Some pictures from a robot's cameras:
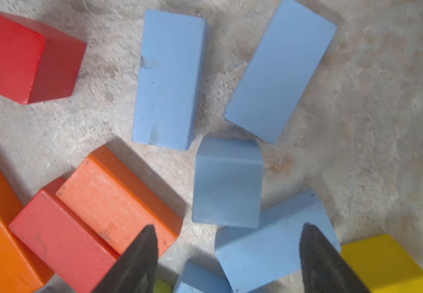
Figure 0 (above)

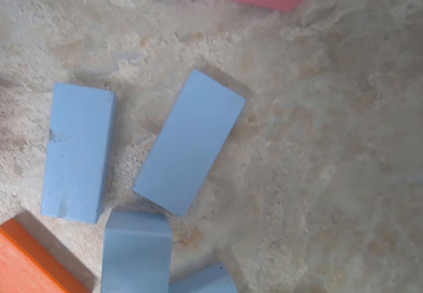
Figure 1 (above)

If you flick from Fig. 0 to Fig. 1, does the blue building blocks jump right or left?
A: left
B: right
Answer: A
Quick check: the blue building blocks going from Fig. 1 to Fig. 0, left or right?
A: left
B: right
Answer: B
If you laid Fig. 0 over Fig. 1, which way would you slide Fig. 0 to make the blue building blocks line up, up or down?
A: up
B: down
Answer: B
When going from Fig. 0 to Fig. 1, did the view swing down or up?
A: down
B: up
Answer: B
